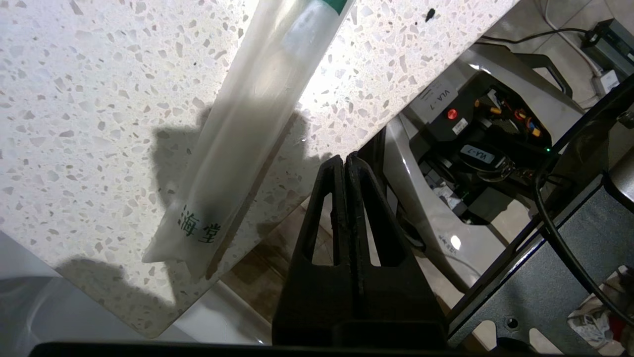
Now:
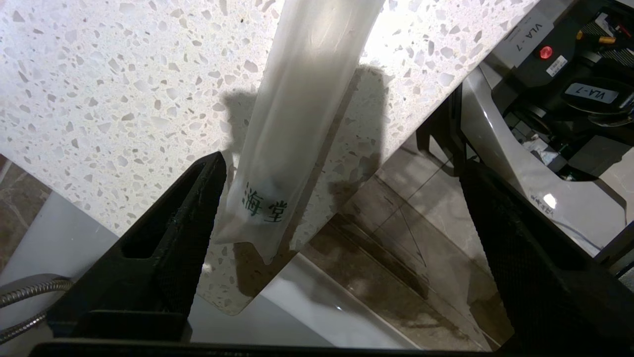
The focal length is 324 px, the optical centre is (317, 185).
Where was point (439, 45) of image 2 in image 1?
[357, 106]
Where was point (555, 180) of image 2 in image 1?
[458, 223]
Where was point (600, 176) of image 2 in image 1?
[491, 222]
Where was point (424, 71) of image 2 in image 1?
[344, 125]
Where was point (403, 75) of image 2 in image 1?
[328, 126]
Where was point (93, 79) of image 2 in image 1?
[33, 93]
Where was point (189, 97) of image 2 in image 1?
[135, 122]
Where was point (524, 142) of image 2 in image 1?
[435, 187]
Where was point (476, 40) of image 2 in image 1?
[384, 107]
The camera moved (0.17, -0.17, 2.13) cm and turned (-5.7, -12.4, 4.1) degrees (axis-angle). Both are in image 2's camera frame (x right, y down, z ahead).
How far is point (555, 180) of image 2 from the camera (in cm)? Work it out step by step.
Same point in image 1: (458, 223)
Lens distortion: small
Corrected for the turn = (458, 223) rotated by (5.7, 12.4, -4.1) degrees = (552, 179)
Parallax in x = 552 − 555 = -3 px, too small to triangulate
Depth ≈ 86.0 cm
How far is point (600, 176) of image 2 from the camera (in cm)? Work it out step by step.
Same point in image 1: (491, 222)
Lens distortion: small
Corrected for the turn = (491, 222) rotated by (5.7, 12.4, -4.1) degrees = (595, 176)
Parallax in x = 595 − 600 = -5 px, too small to triangulate
Depth ≈ 87.1 cm
